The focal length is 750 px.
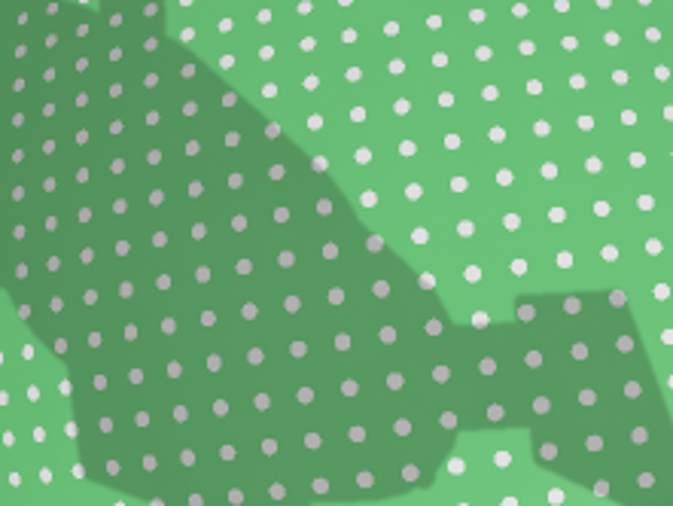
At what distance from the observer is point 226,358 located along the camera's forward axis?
156 mm

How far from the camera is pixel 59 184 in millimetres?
170

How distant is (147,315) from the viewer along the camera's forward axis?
16.1 cm

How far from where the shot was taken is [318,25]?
163mm

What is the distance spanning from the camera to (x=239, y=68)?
165mm

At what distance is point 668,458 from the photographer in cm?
13.5

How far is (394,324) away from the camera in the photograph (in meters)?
0.150

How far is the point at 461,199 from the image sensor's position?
0.495 feet
